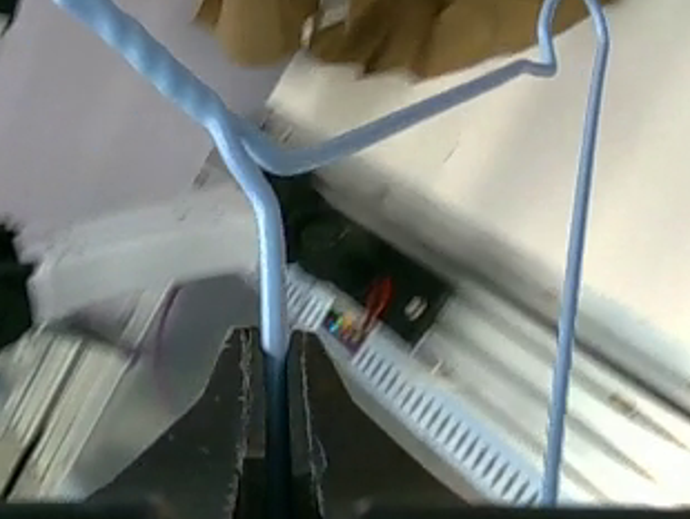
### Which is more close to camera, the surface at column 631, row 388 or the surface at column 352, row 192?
surface at column 631, row 388

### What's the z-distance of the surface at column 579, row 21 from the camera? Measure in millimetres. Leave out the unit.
730

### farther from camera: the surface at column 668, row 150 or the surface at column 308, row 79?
surface at column 308, row 79

